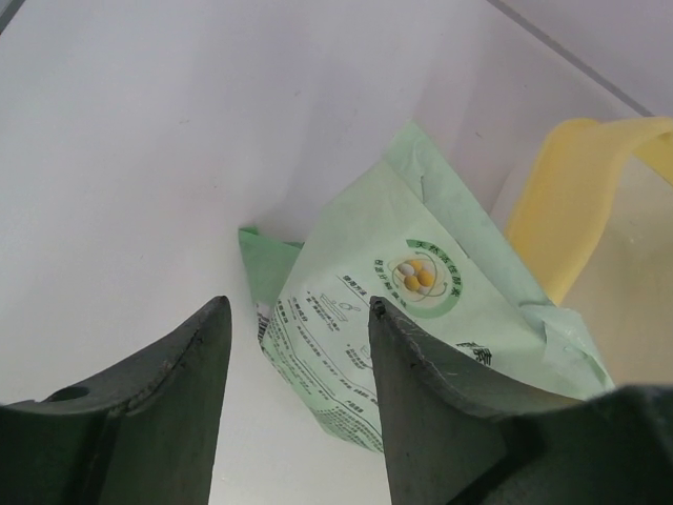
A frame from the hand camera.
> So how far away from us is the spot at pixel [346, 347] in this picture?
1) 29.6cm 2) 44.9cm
1) 29.6cm
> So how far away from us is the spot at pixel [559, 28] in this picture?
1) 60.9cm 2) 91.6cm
1) 60.9cm
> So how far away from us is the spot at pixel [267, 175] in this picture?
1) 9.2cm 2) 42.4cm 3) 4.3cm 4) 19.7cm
2) 42.4cm
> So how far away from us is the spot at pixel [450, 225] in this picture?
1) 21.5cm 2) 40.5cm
1) 21.5cm
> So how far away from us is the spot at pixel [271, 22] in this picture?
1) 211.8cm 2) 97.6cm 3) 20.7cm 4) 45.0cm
4) 45.0cm
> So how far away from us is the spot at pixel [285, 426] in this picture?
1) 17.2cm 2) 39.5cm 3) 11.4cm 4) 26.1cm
2) 39.5cm
